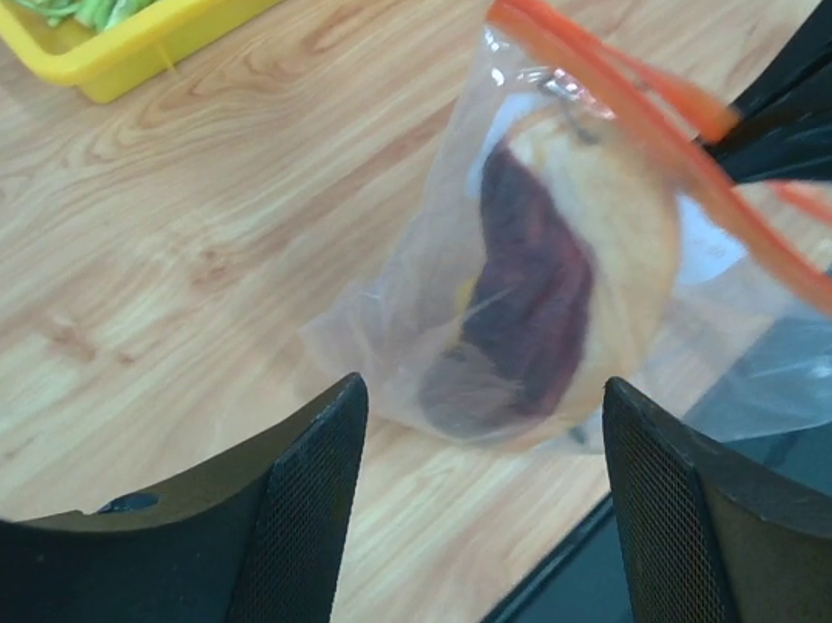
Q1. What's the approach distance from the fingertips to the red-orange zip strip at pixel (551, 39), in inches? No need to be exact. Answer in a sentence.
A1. Moving straight along its axis, the tool tip reaches the level of the red-orange zip strip at pixel (551, 39) after 3 in.

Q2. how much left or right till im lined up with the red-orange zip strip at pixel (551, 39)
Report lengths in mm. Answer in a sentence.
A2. I need to move sideways to line up with the red-orange zip strip at pixel (551, 39), and the move is 18 mm to the right.

